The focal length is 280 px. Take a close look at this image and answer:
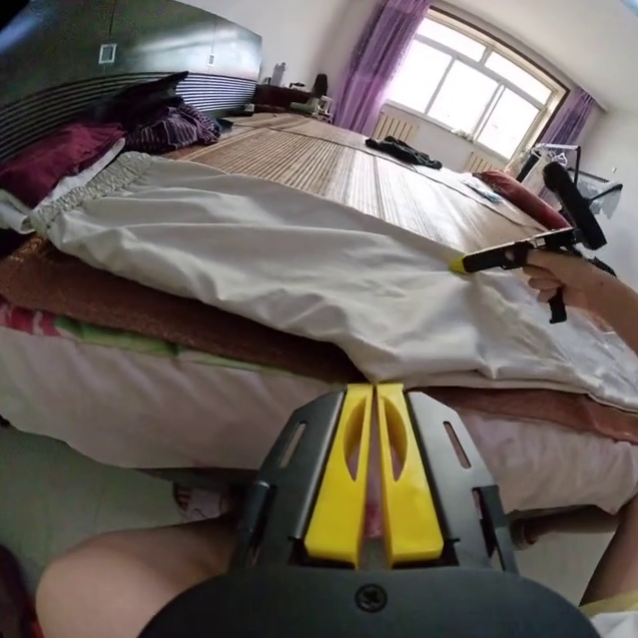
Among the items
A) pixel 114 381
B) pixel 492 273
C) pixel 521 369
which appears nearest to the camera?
pixel 114 381

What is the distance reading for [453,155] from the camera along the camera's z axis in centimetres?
488.5

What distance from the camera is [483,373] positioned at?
0.36 metres

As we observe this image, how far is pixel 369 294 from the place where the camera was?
42.5 cm

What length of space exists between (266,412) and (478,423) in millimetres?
278

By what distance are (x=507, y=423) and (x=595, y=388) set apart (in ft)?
1.20

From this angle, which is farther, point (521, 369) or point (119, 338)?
point (521, 369)

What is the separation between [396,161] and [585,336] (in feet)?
4.57

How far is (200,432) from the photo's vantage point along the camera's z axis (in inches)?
12.57

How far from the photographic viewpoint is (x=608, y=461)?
1.133 feet

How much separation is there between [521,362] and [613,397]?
389 mm

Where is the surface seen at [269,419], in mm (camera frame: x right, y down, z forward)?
(-59, 112, 312)

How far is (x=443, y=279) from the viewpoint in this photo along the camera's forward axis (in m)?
0.53

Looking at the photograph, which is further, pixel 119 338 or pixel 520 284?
pixel 520 284

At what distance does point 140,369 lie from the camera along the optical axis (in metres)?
0.30

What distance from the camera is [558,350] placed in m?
0.49

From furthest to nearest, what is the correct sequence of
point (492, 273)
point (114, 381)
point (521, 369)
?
point (492, 273) > point (521, 369) > point (114, 381)

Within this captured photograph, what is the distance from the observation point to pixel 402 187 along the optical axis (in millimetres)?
1119

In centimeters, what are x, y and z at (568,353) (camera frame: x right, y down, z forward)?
(60.1, 5.0, 51.3)

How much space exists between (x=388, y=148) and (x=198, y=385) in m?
2.09

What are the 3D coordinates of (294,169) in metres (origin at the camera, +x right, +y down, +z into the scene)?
(-0.093, -0.501, 0.910)

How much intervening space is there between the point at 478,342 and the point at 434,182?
1.38 meters

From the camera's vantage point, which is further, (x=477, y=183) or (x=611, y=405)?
(x=477, y=183)
